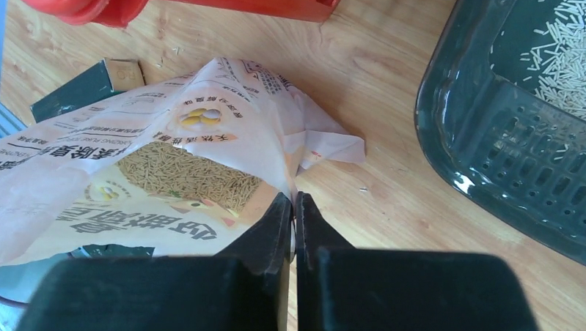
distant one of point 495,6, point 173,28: Point 173,28.
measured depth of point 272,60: 32.4 centimetres.
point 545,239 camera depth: 19.6 centimetres.
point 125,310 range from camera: 3.0 centimetres.
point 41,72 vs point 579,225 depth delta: 31.8 centimetres.
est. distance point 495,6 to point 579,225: 13.4 centimetres.
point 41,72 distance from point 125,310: 63.1 centimetres.
